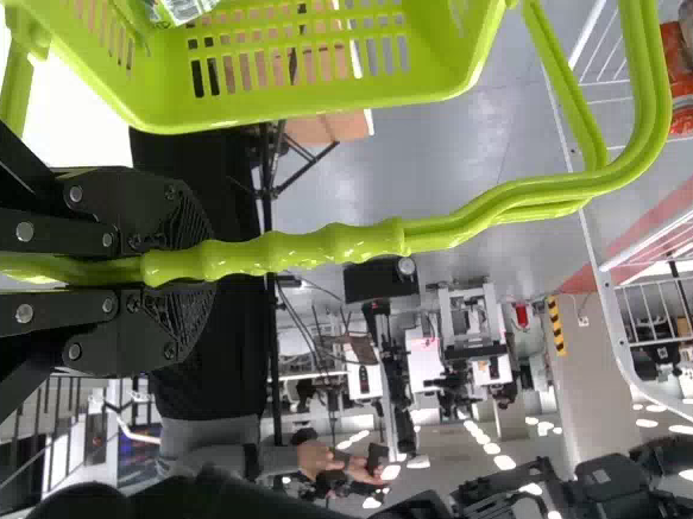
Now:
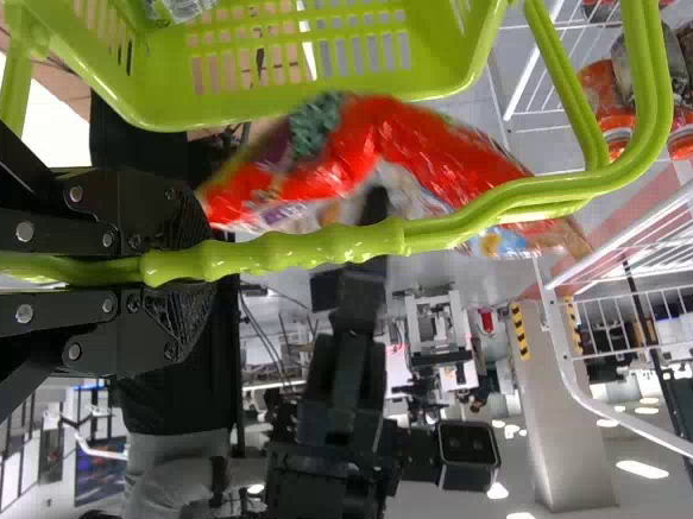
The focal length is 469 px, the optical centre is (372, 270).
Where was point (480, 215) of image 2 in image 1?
moved
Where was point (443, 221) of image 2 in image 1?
moved
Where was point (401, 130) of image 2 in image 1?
moved
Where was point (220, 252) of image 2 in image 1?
moved
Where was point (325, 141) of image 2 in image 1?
moved
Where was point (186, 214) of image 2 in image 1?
on the gripper
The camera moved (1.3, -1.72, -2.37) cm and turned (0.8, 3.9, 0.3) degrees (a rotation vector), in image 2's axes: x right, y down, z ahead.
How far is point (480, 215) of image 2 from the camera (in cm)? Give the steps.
Match in image 1: it moved, so can't triangulate
Estimated depth ≈ 15.3 cm
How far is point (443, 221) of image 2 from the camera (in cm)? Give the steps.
Match in image 1: it moved, so can't triangulate
Estimated depth ≈ 15.3 cm
